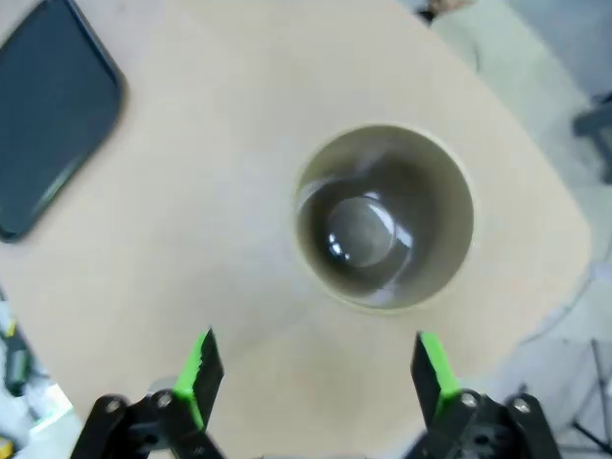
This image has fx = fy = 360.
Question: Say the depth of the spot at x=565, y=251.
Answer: about 29.2 cm

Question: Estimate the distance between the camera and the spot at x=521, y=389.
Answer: about 110.5 cm

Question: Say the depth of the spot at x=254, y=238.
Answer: about 31.8 cm

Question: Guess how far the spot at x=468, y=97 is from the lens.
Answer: about 30.7 cm

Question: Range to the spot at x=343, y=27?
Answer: about 32.2 cm

